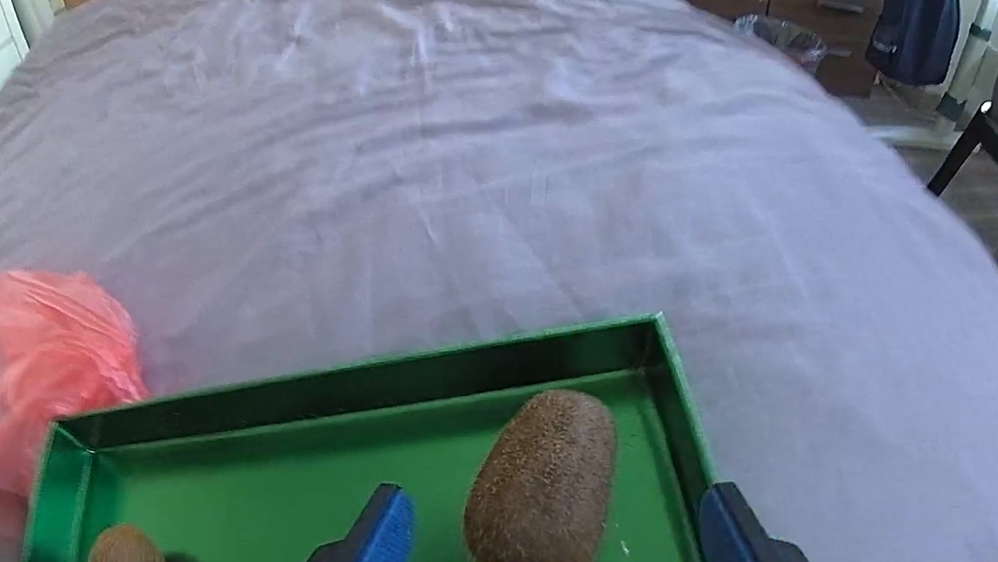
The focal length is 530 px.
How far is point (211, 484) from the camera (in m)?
0.19
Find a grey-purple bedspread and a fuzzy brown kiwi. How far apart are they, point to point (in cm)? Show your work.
Grey-purple bedspread: at (416, 111), depth ≈ 34.7 cm
Fuzzy brown kiwi: at (540, 493), depth ≈ 15.8 cm
Difference across the image ≈ 23.7 cm
Depth difference = 34.7 - 15.8 = 18.9 cm
Total distance = sqrt(difference across the image^2 + depth difference^2) = sqrt(23.7^2 + 18.9^2) = 30.3 cm
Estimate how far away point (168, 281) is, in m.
0.26
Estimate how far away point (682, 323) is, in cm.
22.5
